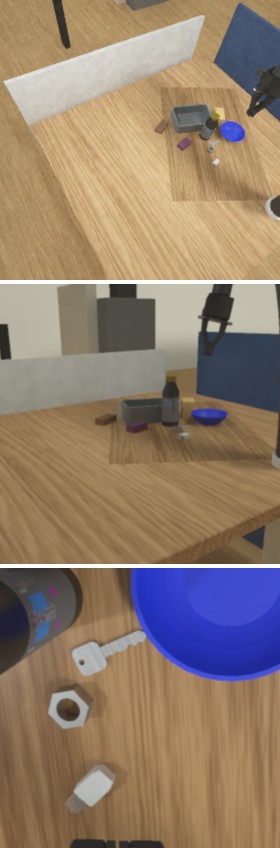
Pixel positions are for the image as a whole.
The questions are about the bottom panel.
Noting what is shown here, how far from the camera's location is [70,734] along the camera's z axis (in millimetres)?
351

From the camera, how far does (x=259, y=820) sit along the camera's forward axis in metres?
0.347

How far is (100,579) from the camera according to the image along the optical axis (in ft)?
1.001

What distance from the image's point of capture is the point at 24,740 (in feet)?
1.181

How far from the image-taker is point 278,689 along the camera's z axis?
1.017ft

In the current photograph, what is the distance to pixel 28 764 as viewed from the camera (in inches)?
14.45

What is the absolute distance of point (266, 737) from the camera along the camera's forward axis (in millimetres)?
323
